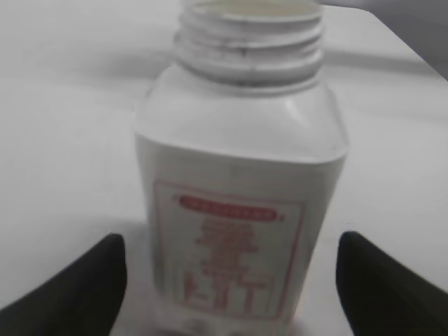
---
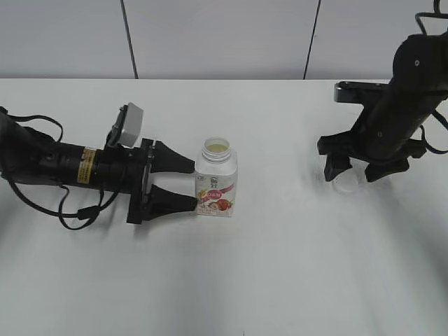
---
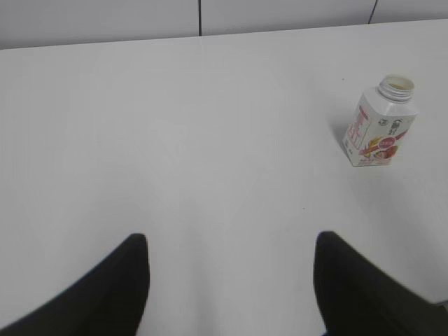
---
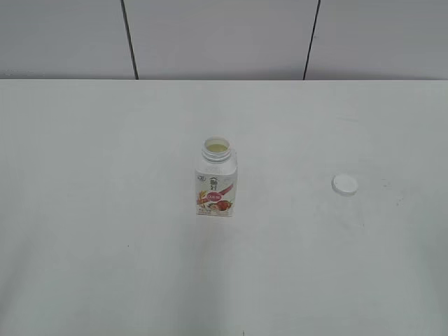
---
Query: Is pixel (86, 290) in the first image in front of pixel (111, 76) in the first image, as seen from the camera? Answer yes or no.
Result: yes
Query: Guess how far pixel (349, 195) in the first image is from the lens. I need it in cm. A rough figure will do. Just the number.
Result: 20
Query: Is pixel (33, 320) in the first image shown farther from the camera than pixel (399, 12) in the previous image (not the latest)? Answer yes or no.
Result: no
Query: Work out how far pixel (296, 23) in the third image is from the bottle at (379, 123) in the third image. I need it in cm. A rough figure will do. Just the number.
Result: 42
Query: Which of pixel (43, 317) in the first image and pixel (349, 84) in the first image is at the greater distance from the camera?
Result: pixel (349, 84) in the first image
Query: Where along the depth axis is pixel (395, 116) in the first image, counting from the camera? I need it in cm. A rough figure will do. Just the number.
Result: 28
